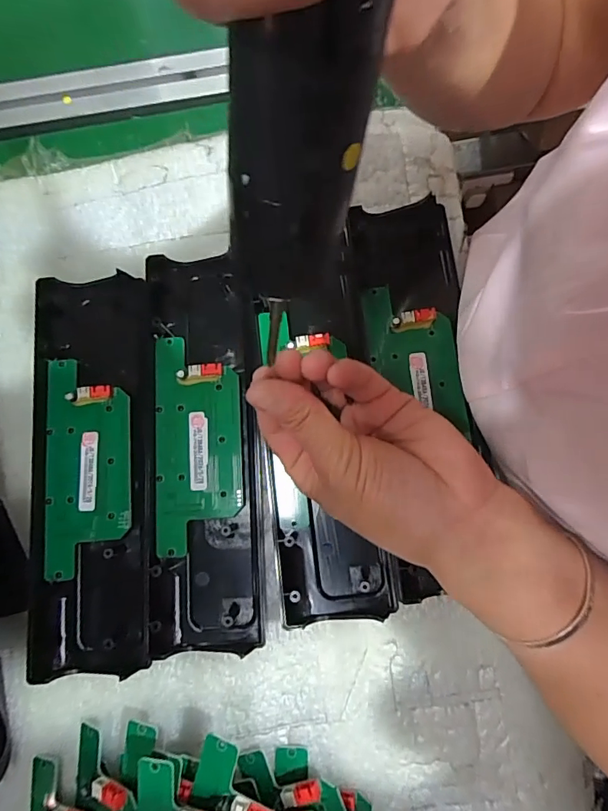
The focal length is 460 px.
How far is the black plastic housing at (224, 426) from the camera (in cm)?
29.4
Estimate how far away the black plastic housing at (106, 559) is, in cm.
29.5
